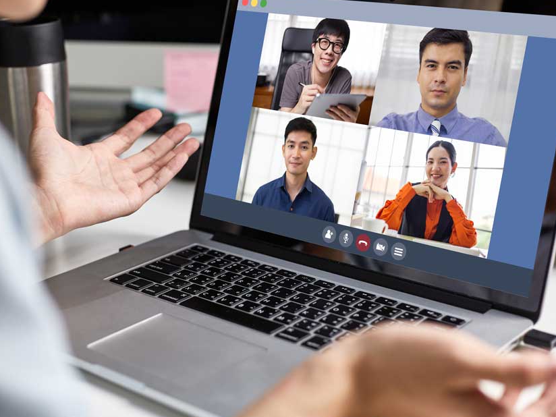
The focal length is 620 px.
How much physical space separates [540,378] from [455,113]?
1.12 feet

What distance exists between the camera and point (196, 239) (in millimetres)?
752

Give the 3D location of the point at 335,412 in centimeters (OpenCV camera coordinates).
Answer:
(3, 11, 35)

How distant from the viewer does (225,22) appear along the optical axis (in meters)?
0.76

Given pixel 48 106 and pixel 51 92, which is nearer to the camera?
pixel 48 106

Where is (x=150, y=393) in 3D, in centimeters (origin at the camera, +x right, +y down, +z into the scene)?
(-9, 14, 46)

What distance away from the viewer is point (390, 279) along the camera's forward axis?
65cm

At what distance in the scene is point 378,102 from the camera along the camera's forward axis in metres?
0.66

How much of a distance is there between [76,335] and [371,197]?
12.9 inches

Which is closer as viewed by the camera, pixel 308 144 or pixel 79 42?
pixel 308 144

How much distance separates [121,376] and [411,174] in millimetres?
346

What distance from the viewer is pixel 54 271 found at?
28.2 inches

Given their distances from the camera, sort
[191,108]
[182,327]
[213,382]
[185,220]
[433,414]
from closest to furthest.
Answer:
[433,414]
[213,382]
[182,327]
[185,220]
[191,108]

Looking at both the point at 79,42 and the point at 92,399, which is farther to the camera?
the point at 79,42

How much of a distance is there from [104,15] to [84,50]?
0.15m

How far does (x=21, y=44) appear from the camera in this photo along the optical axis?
2.87 ft

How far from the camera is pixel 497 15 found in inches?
24.3

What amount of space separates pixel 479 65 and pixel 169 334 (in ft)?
1.29

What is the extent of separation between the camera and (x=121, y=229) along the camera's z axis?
850mm

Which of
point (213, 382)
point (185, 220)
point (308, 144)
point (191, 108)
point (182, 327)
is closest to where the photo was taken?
point (213, 382)

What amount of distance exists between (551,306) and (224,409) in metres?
0.42

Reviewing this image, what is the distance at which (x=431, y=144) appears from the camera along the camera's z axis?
2.07 feet

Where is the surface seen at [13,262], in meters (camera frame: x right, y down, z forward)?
(-0.10, 0.02, 0.22)
